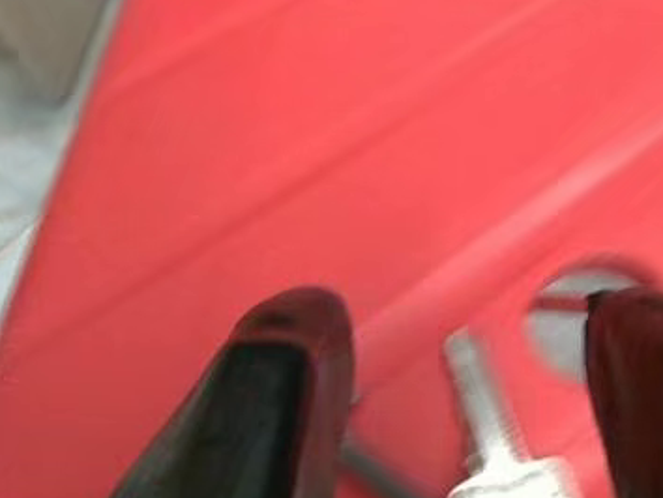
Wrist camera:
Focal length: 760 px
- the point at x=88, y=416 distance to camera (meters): 0.152
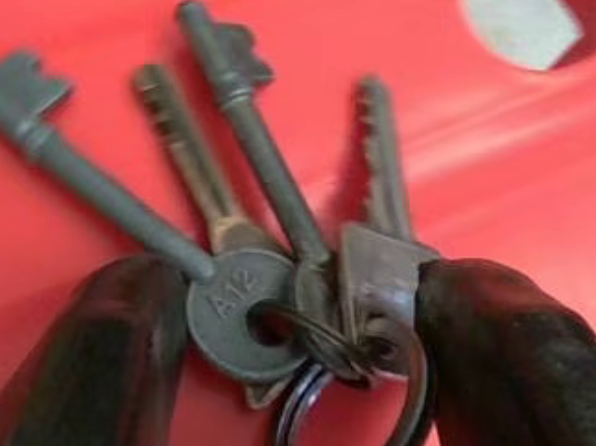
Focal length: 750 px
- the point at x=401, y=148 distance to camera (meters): 0.123
